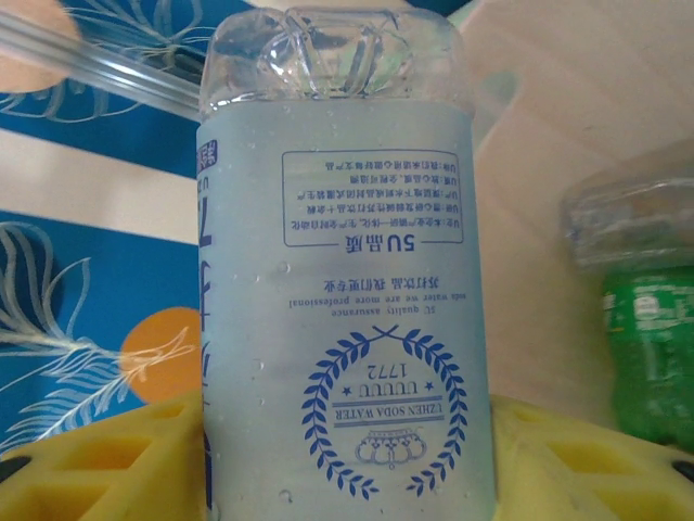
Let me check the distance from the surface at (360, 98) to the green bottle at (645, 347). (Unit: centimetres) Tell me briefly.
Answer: The distance is about 27.5cm.
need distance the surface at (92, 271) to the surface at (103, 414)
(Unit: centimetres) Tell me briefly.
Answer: approx 21.5cm
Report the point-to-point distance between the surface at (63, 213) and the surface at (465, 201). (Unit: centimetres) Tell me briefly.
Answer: Straight line: 68.5cm.
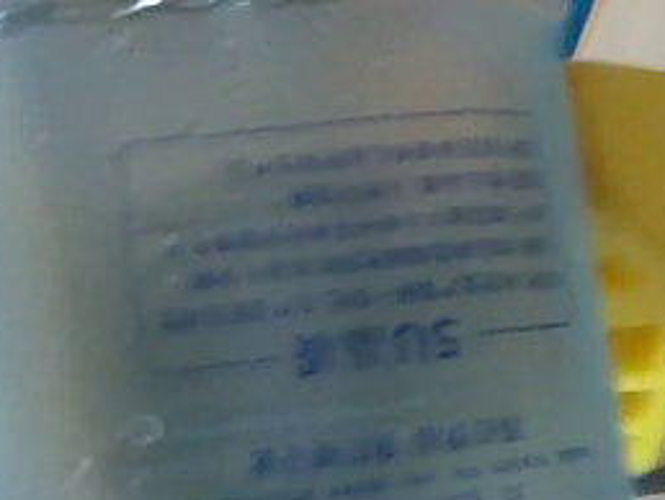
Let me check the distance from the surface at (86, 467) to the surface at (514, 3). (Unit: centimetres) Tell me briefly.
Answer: The distance is about 4.8cm.
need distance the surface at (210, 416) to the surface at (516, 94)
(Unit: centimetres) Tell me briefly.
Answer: approx 3.5cm
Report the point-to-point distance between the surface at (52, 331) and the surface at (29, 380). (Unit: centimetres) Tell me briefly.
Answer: Straight line: 0.4cm.
